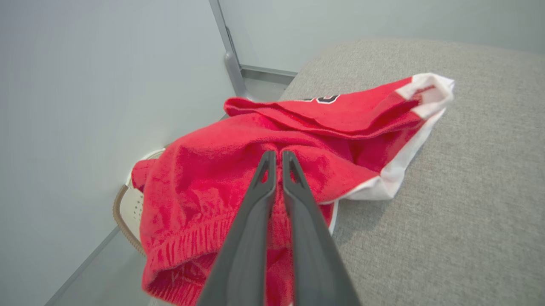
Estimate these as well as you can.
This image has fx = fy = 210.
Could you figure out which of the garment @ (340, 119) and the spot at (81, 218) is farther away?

the spot at (81, 218)

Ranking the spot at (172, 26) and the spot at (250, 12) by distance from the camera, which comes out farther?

The spot at (250, 12) lies farther out.

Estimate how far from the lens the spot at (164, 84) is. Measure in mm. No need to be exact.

About 475 millimeters.

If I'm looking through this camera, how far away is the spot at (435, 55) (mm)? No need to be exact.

Depth: 282 millimeters.

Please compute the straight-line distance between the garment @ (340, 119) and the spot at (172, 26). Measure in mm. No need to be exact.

472 millimeters

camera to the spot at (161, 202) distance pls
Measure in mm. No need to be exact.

Around 117 millimeters.

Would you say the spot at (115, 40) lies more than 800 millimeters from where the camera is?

nope

